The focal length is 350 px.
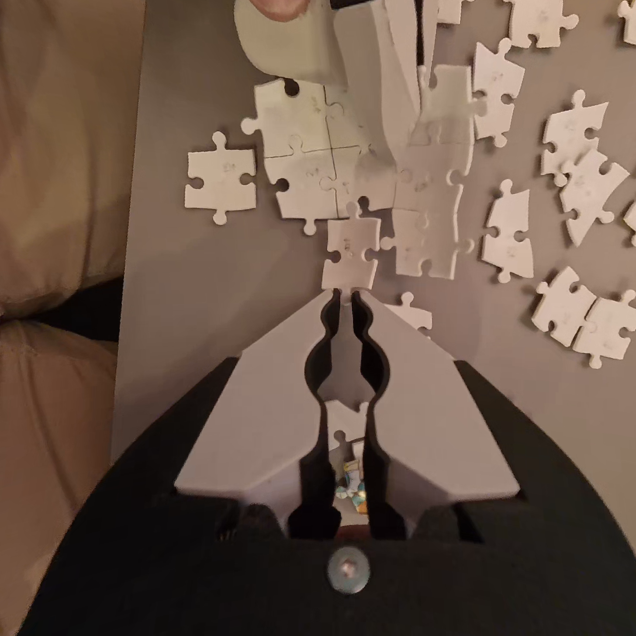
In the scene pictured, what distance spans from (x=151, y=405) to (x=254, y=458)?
0.118 metres

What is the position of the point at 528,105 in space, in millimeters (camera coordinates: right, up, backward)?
(99, 98, -159)

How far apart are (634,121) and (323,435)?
208 mm

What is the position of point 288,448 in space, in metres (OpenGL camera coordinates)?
(-0.005, -0.027, -0.071)

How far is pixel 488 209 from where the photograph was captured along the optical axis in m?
0.161

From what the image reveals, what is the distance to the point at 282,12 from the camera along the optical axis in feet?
0.342

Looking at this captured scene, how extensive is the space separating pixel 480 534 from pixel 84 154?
0.275 metres

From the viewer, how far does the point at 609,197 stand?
0.159 metres

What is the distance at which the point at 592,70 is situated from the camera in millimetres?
157

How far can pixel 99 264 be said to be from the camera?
0.275m

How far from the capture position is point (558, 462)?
0.065 meters

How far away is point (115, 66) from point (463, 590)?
0.958 feet

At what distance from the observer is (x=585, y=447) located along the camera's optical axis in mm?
164

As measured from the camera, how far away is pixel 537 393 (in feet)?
0.538

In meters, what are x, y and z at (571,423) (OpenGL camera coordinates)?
(0.127, -0.054, -0.164)

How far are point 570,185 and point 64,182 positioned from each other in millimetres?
280

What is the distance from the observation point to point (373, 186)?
14.7 cm
